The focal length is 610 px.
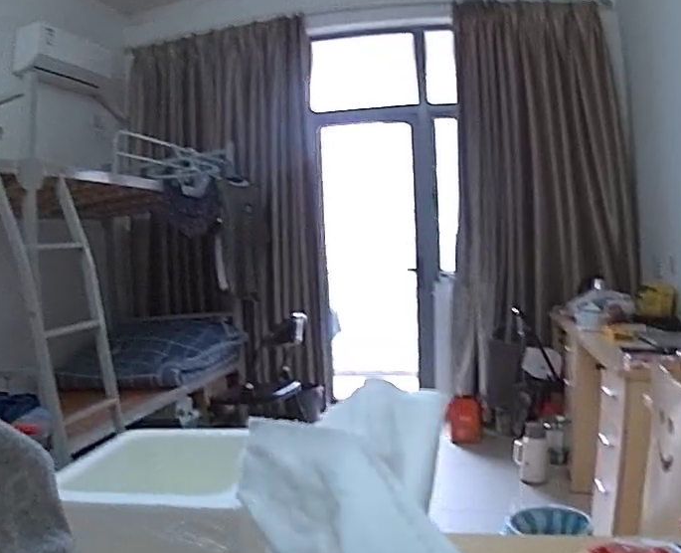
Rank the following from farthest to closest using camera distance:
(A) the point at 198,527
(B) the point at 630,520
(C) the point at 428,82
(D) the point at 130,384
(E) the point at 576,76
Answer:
(C) the point at 428,82, (E) the point at 576,76, (D) the point at 130,384, (B) the point at 630,520, (A) the point at 198,527

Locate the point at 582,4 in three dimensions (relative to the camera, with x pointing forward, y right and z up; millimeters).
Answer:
(3504, 1496, 1878)

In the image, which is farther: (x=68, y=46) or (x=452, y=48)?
(x=452, y=48)

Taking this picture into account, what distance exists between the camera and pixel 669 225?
9.135 feet

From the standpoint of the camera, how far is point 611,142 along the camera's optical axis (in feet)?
11.316

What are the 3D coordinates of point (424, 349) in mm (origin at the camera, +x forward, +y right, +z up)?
(3929, 541, -469)

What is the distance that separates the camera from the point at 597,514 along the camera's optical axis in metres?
1.794

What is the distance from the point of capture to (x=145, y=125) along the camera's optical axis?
13.659 ft

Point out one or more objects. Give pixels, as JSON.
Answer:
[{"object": "white cloth", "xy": [349, 502]}]

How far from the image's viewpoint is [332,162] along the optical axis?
160.03 inches

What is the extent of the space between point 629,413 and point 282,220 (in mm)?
2749

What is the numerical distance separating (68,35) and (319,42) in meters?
1.666

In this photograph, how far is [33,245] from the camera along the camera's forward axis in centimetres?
194.1

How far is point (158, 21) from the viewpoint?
13.670 ft

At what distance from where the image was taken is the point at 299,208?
3923 millimetres

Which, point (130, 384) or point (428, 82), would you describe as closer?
point (130, 384)

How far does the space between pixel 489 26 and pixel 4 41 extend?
113.76 inches

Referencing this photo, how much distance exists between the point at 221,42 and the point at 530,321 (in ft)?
9.109
